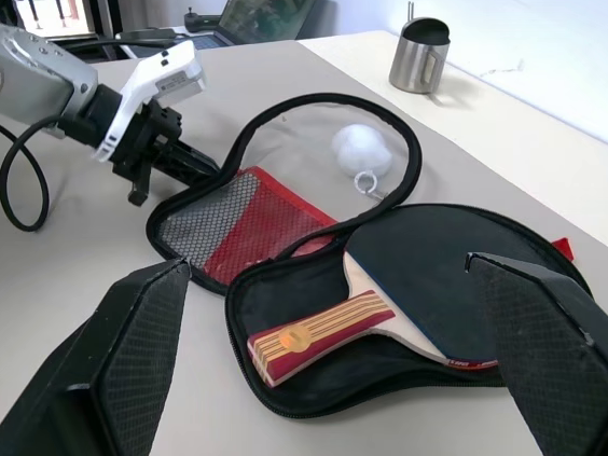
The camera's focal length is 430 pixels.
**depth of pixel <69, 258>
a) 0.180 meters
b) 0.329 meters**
b

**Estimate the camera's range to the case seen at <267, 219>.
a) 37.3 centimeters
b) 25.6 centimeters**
a

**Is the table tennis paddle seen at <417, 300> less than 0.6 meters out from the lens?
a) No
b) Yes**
b

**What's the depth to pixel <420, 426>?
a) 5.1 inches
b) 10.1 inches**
b

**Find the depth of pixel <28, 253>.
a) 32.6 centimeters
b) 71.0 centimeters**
a

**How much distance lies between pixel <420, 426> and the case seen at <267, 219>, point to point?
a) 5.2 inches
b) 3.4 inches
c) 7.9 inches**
c

